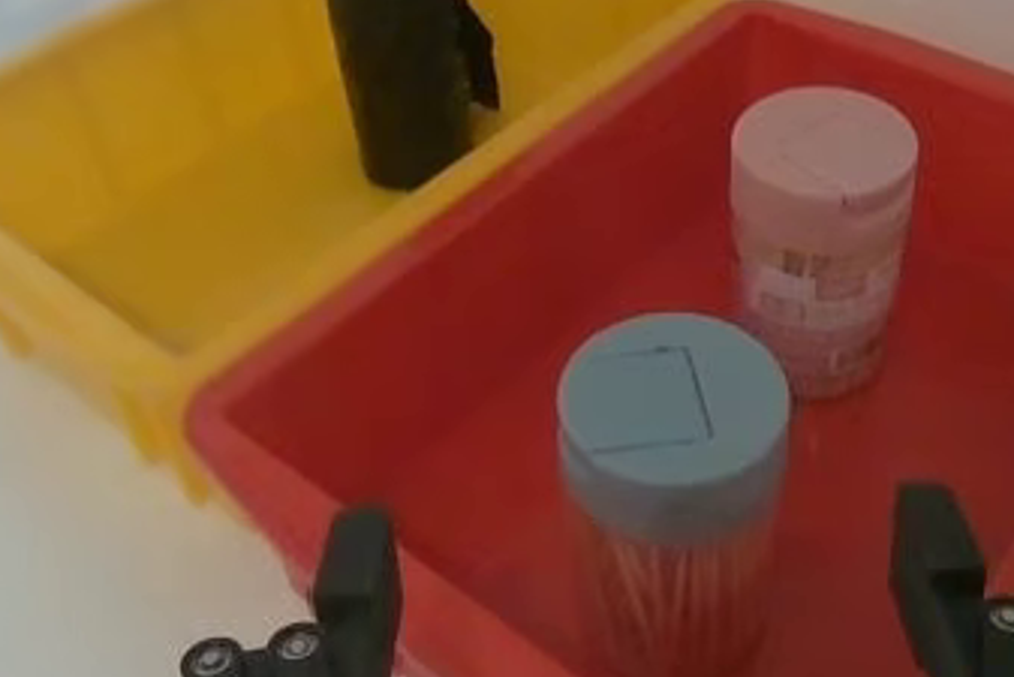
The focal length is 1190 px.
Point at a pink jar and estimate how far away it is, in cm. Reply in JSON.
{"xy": [822, 157], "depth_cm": 30.6}
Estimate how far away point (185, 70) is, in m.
0.432
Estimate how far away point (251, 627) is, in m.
0.308
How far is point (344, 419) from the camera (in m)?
0.303
